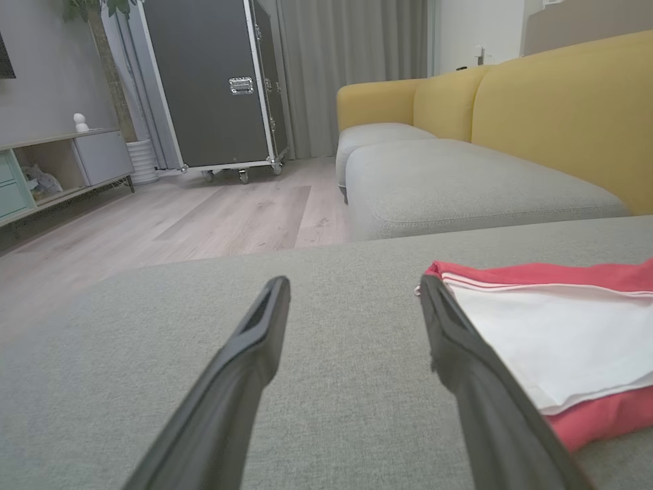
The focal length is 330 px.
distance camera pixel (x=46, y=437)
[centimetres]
21.1 centimetres
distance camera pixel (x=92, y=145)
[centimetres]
235.8 centimetres
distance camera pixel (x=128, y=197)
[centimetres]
264.2 centimetres
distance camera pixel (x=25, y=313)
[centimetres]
114.2 centimetres
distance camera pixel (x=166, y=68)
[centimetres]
237.7 centimetres
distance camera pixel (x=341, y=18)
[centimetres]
318.9 centimetres
